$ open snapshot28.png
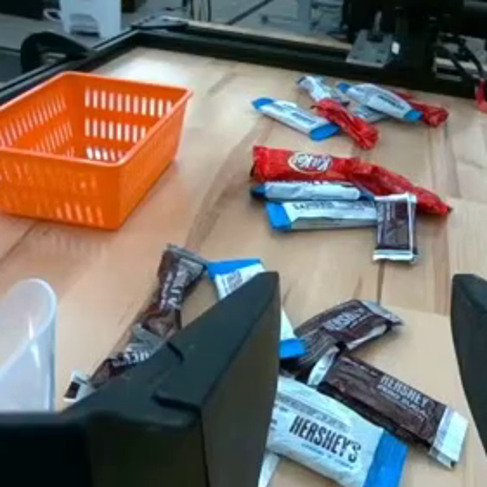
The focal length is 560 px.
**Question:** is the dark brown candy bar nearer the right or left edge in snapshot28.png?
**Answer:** right

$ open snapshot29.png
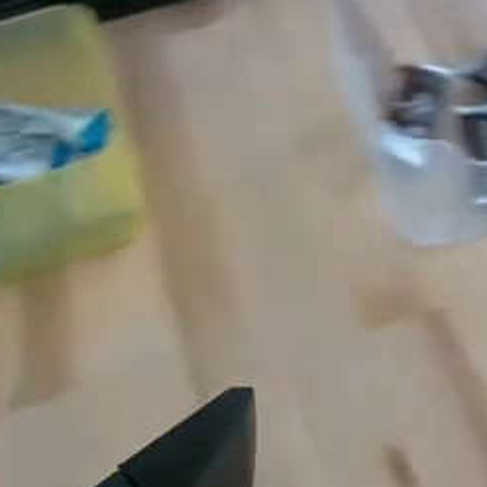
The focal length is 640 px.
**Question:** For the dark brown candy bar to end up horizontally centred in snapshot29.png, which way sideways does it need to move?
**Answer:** left

